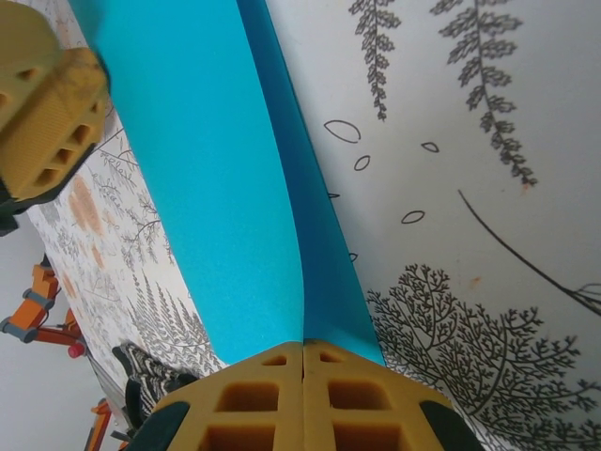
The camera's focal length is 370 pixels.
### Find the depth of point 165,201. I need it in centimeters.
Roughly 15.1 cm.

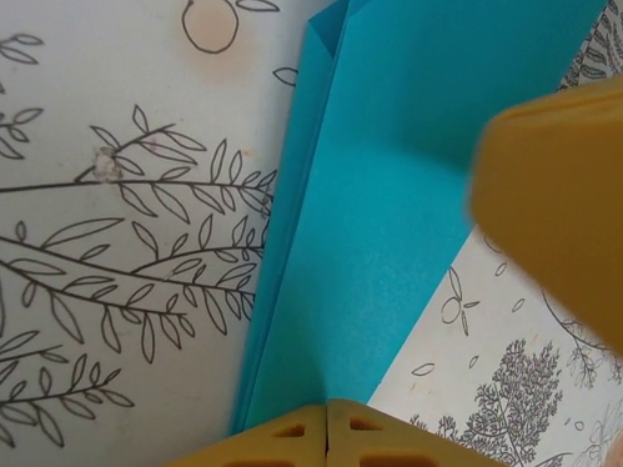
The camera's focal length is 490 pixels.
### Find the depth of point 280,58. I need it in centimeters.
Roughly 7.6 cm.

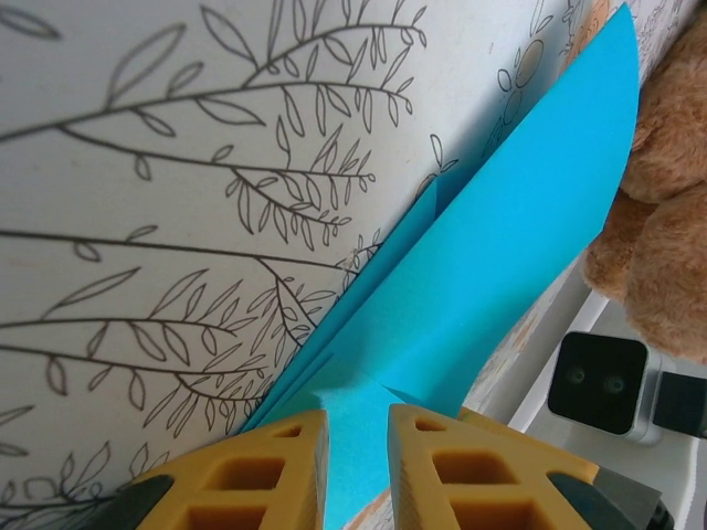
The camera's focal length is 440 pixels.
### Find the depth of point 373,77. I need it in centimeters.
Roughly 6.0 cm.

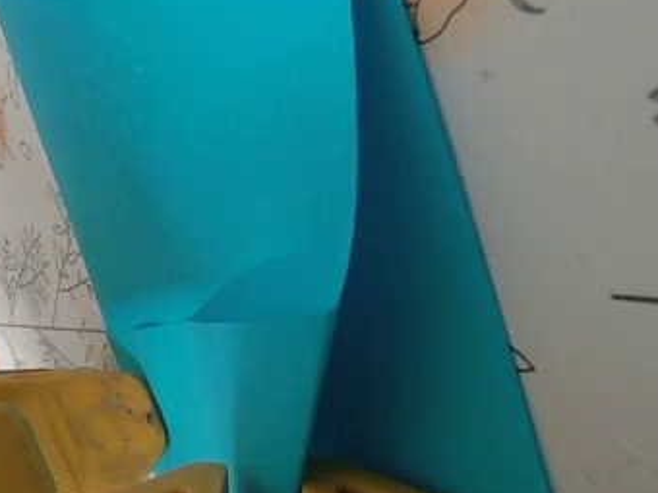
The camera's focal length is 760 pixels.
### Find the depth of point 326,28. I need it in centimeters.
Roughly 7.6 cm.

